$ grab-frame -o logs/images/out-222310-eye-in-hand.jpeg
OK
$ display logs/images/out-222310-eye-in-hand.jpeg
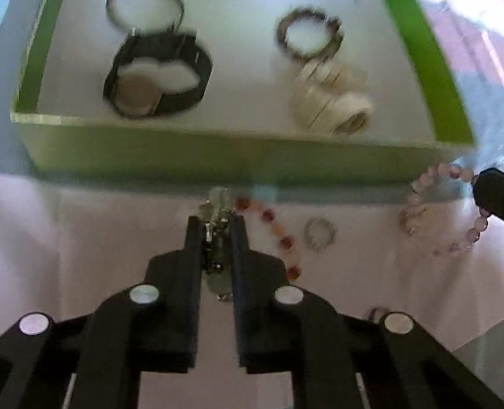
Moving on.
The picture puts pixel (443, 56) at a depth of 234 millimetres.
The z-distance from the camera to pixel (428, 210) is 281 millimetres.
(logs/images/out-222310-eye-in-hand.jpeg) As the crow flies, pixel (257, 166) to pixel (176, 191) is 51 millimetres.
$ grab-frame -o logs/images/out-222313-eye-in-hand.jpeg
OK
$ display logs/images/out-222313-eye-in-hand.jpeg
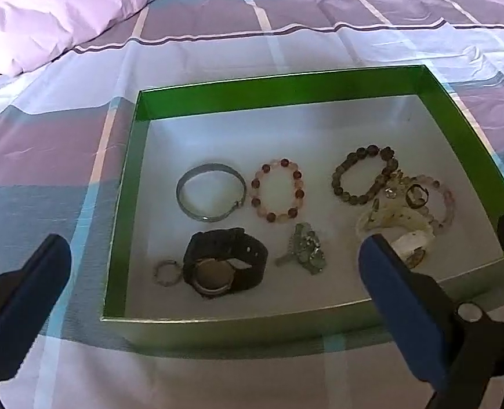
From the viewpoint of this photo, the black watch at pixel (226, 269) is 271 millimetres away.
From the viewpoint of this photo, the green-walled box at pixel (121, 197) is 232 millimetres away.
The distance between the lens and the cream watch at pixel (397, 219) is 276 millimetres.
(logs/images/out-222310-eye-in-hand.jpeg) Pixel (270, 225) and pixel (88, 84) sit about 150 millimetres from each other.
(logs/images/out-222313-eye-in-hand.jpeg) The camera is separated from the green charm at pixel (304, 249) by 273 millimetres.
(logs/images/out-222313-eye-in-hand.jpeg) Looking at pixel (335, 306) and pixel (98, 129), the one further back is pixel (98, 129).
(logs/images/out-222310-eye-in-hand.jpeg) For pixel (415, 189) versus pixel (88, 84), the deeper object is pixel (415, 189).
